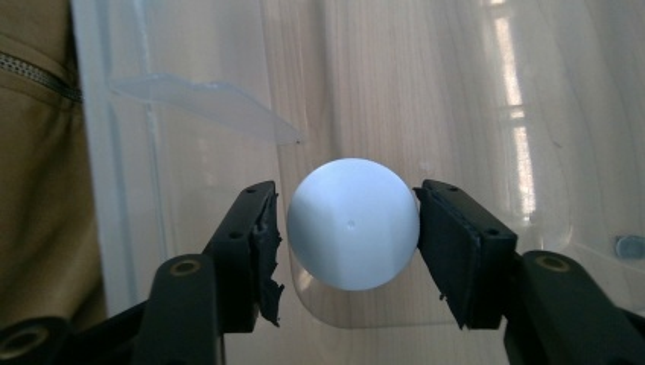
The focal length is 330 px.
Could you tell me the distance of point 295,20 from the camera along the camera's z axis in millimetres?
158

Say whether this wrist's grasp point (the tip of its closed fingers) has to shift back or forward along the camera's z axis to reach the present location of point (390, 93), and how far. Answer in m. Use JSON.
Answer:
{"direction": "forward", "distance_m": 0.040}

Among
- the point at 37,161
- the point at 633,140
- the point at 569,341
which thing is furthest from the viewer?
the point at 37,161

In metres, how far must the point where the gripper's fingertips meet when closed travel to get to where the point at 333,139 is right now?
0.05

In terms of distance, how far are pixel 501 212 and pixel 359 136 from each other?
0.07 meters

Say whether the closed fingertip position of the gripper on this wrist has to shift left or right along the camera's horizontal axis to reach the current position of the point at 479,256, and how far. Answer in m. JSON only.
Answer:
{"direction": "right", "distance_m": 0.024}

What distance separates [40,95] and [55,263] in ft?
0.30

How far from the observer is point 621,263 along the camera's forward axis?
0.14 metres

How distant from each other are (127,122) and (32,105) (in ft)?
0.14

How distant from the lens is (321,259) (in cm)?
8.7

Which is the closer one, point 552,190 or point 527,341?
point 527,341

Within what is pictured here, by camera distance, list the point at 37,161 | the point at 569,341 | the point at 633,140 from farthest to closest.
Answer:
the point at 37,161 → the point at 633,140 → the point at 569,341

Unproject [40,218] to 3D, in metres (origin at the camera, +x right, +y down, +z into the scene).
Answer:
(-0.150, 0.019, 0.175)

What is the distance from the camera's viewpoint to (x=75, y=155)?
7.29 inches

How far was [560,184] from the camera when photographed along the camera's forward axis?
0.468ft

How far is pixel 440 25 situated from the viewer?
0.15m

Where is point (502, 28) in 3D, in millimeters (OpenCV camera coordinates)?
(80, -68, 145)

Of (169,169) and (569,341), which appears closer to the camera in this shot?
(569,341)

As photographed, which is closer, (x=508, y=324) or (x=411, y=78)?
(x=508, y=324)

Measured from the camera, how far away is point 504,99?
0.14m

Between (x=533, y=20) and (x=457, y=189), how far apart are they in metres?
0.11

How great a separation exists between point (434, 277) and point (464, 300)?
0.01m

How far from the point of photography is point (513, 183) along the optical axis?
0.14 metres

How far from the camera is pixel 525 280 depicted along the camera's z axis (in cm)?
6.2

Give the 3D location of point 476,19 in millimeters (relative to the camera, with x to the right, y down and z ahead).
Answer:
(69, -73, 147)

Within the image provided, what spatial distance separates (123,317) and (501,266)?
0.248 ft

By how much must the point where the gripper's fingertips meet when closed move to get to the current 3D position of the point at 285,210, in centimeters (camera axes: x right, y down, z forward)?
(-2.6, 0.7, 4.7)
